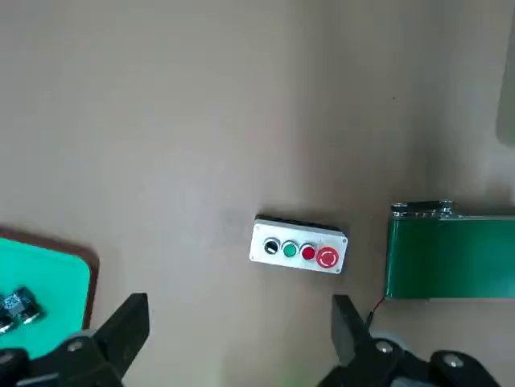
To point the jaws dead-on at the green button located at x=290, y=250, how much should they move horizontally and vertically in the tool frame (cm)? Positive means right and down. [+5.8, +9.1]
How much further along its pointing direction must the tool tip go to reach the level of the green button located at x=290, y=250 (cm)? 38.8
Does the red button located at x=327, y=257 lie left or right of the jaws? right
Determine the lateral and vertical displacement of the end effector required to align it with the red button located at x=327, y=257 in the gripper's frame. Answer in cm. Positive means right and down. [+12.2, +10.1]
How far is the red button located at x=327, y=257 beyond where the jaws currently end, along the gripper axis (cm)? 37.8
